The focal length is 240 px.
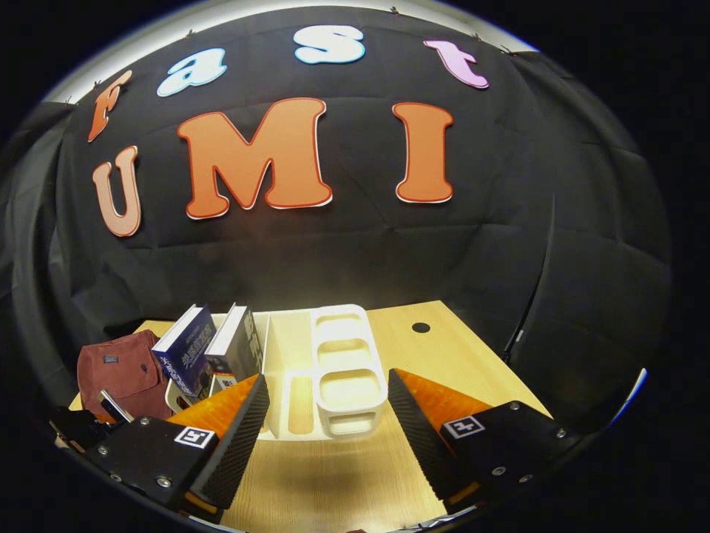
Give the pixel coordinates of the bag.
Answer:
(120, 374)

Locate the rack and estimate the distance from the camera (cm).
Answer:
(339,355), 36.8 cm

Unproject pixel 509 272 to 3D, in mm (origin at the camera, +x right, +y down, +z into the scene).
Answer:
(550, 19, 709)

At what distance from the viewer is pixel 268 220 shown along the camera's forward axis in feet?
1.747

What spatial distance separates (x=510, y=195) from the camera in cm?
58.4

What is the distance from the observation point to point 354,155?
0.487 m

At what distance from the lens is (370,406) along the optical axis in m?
0.275

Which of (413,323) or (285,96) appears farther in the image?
(413,323)

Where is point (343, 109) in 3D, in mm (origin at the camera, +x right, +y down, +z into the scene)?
(-7, -401, 427)

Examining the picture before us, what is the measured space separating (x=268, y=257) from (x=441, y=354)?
53.0 cm

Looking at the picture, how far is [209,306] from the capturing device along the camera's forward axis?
63.2 centimetres

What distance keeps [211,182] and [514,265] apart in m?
0.949

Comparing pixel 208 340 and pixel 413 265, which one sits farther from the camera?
pixel 413 265

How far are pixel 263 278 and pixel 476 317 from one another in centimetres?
75.3

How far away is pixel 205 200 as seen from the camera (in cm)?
47.5

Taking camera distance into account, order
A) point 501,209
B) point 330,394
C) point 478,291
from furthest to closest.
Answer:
point 478,291 > point 501,209 > point 330,394

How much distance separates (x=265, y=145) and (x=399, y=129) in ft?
1.013

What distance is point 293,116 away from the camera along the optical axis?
0.417 meters

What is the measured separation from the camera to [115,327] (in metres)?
0.511
